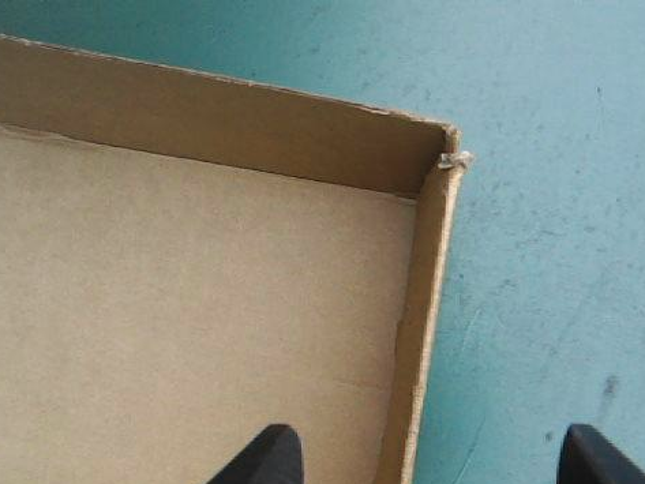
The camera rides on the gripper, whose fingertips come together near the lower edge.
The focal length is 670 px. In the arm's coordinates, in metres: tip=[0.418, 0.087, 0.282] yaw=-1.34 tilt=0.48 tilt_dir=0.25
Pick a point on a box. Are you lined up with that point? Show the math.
Box: at (216, 248)
Going straight down, the gripper lands at: (422, 412)
Offset right in the picture ~ -0.099 m
Offset up in the picture ~ 0.075 m
Picture right, in the arm's axes = (cos(yaw), sin(yaw)) = (cos(-1.34), sin(-1.34)) = (0.229, -0.973)
Picture up, in the arm's axes = (-sin(yaw), cos(yaw)) = (0.973, 0.229)
Move = offset right * picture right + offset up * picture up = -0.099 * (0.229, -0.973) + 0.075 * (0.973, 0.229) = (0.050, 0.114) m
Goal = tip + move = (0.418, 0.087) + (0.050, 0.114) = (0.468, 0.201) m
Length of the move = sqrt(0.050**2 + 0.114**2) = 0.124 m
Lined up (within 0.02 m)? 0.124 >= 0.02, so no
